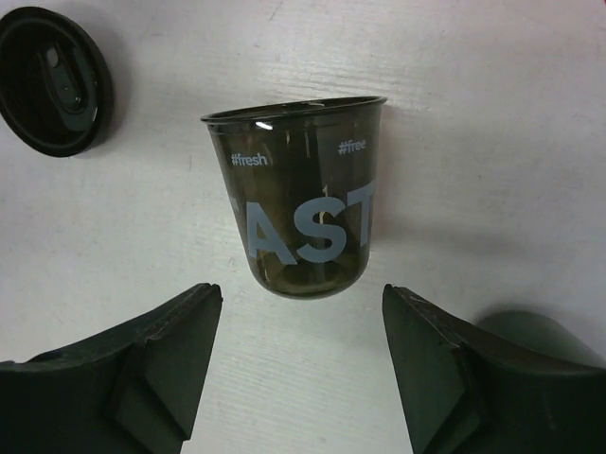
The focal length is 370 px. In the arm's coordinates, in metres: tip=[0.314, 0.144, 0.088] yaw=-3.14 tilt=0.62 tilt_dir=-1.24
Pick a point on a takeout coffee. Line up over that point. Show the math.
Takeout coffee: at (303, 218)
Where the gripper would land: (302, 257)
Offset right in the picture ≈ 0.001 m
Offset up in the picture ≈ 0.018 m
Picture right, in the arm's axes = (cos(yaw), sin(yaw)) = (cos(-3.14), sin(-3.14)) = (-1.000, -0.002)
Picture up, in the arm's axes = (-sin(yaw), cos(yaw)) = (0.002, -1.000)
Move = offset right × picture right + offset up × picture up = 0.001 × (-1.000, -0.002) + 0.018 × (0.002, -1.000) = (-0.001, -0.018) m
New position = tip + move = (0.314, 0.144) + (-0.001, -0.018) = (0.313, 0.126) m
Distance to move = √((-0.001)² + (-0.018)²) = 0.018 m
Lined up before the move (within 0.02 m)? 0.018 < 0.02, so yes
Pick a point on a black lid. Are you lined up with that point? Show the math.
Black lid: at (52, 80)
Where the gripper would land: (302, 257)
Offset right in the picture ≈ -0.189 m
Offset up in the picture ≈ 0.081 m
Picture right, in the arm's axes = (cos(yaw), sin(yaw)) = (cos(-3.14), sin(-3.14)) = (-1.000, -0.002)
Picture up, in the arm's axes = (-sin(yaw), cos(yaw)) = (0.002, -1.000)
Move = offset right × picture right + offset up × picture up = -0.189 × (-1.000, -0.002) + 0.081 × (0.002, -1.000) = (0.189, -0.081) m
New position = tip + move = (0.314, 0.144) + (0.189, -0.081) = (0.503, 0.063) m
Distance to move = √(0.189² + (-0.081)²) = 0.206 m
Lined up (within 0.02 m)? 0.206 ≥ 0.02, so no
